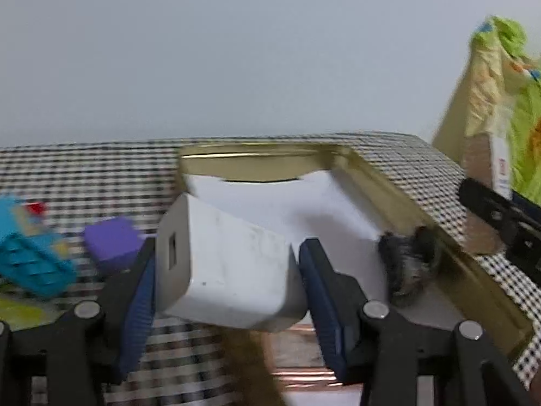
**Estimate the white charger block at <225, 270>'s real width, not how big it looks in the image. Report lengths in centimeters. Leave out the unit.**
5.0

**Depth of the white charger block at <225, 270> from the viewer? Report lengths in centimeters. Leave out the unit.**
9.4

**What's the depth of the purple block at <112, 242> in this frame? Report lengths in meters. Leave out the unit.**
0.215

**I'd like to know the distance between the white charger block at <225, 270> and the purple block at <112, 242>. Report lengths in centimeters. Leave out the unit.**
14.9

